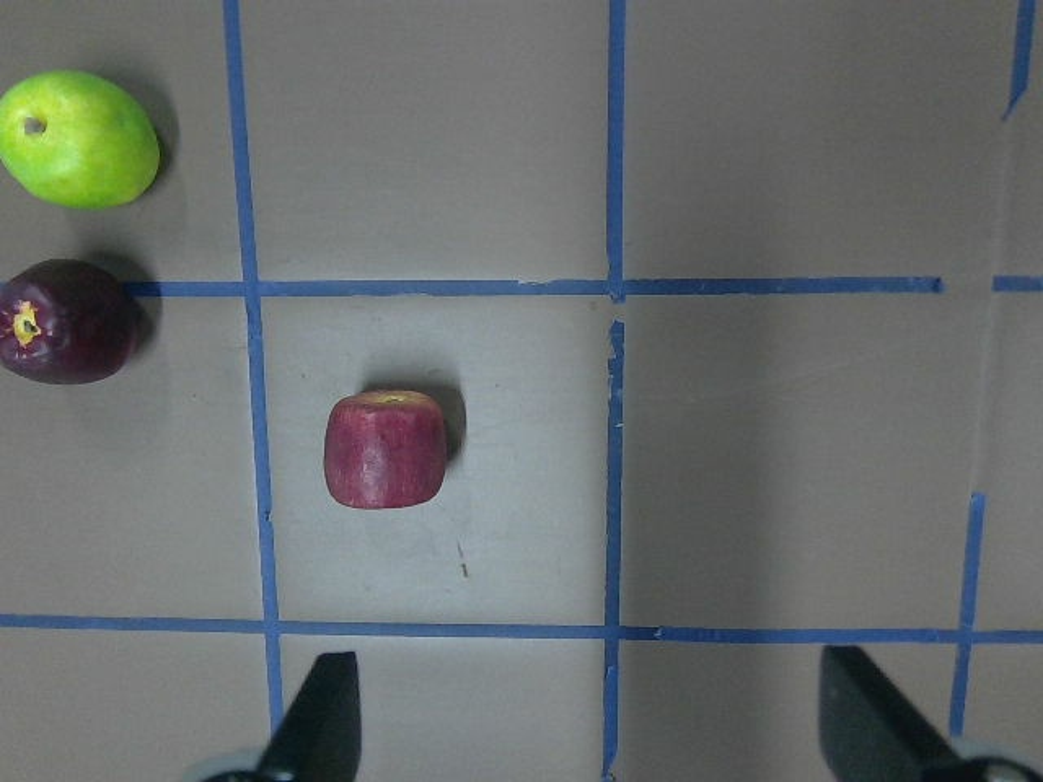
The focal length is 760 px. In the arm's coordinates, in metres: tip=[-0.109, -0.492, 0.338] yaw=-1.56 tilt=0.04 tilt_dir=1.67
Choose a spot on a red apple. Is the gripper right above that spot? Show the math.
Red apple: at (385, 435)
Where the gripper would land: (569, 419)
Offset right in the image ≈ -0.107 m
Offset up in the image ≈ 0.003 m
Image right, in the arm's axes = (cos(yaw), sin(yaw)) = (cos(-1.56), sin(-1.56)) = (0.011, -1.000)
Image up, in the arm's axes = (-sin(yaw), cos(yaw)) = (1.000, 0.011)
Move = offset right × image right + offset up × image up = -0.107 × (0.011, -1.000) + 0.003 × (1.000, 0.011) = (0.002, 0.107) m
New position = tip + move = (-0.109, -0.492) + (0.002, 0.107) = (-0.107, -0.385) m
Distance to move = √(0.002² + 0.107²) = 0.107 m
Lined up (within 0.02 m)? 0.107 ≥ 0.02, so no
